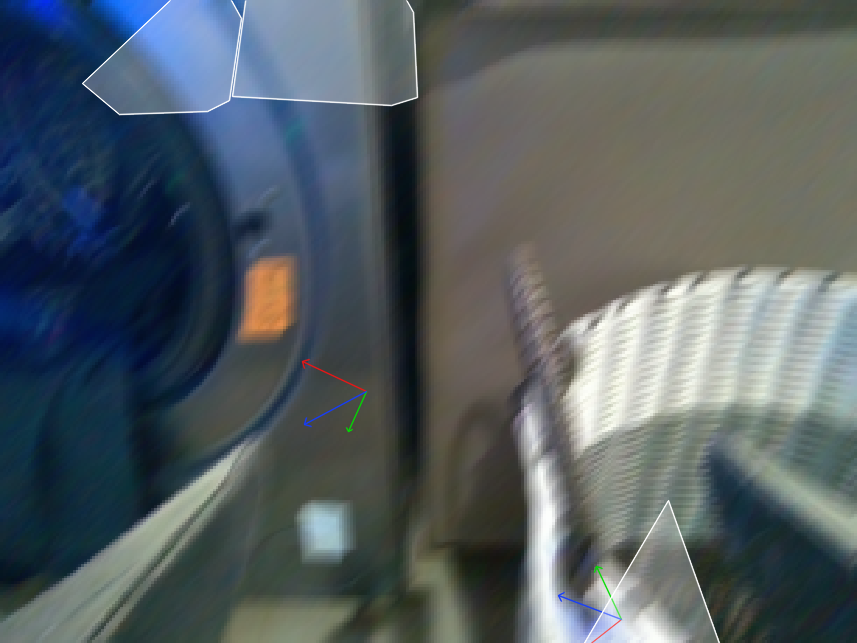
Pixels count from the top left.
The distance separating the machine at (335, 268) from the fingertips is 11.6 in.
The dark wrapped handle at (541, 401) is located 4.0 in from the end effector's fingertips.
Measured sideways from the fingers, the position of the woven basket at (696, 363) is 7.9 in right.
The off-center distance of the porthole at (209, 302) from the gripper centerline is 7.0 in left.
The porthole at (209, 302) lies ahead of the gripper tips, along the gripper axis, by 11.3 in.
